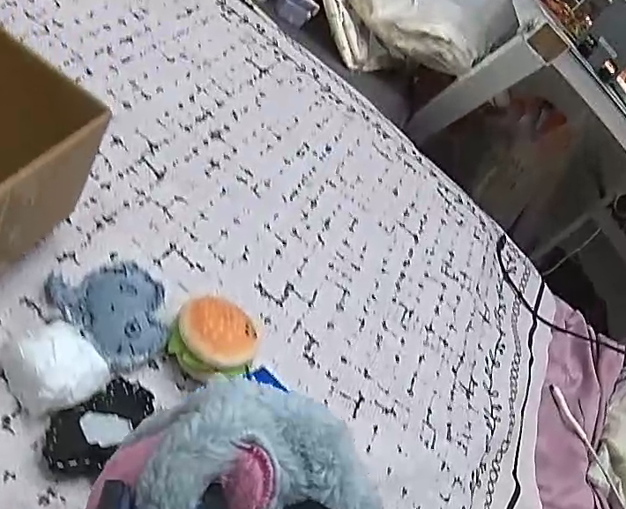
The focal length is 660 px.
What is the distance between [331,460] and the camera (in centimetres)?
15.1

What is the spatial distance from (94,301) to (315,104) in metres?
0.39

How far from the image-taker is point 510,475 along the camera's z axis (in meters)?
0.51

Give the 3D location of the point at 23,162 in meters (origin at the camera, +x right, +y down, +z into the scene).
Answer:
(-0.158, -0.055, 0.339)

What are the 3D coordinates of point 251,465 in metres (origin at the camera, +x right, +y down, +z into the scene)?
(-0.013, 0.047, 0.141)

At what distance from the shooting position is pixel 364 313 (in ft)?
1.61

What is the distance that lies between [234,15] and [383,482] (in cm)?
51.2

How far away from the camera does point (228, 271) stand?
428 mm

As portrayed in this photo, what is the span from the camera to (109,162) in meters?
0.42

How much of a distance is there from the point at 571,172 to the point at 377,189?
22.92 inches

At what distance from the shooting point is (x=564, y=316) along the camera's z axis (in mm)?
774

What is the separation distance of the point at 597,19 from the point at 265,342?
0.58 m

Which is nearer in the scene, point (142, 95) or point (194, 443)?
point (194, 443)

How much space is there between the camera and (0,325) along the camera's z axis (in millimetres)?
308

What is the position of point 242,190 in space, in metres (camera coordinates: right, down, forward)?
(-0.052, -0.048, 0.495)

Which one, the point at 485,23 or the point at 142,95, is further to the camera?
the point at 485,23

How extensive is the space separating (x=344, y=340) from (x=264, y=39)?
0.38 metres

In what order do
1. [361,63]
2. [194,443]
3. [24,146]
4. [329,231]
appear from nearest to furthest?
[194,443] < [24,146] < [329,231] < [361,63]

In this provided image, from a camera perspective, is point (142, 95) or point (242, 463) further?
point (142, 95)

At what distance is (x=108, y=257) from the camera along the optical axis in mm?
374

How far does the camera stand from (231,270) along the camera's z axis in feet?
1.42

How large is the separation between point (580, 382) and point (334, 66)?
0.49 meters

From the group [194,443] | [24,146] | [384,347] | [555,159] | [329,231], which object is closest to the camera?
[194,443]
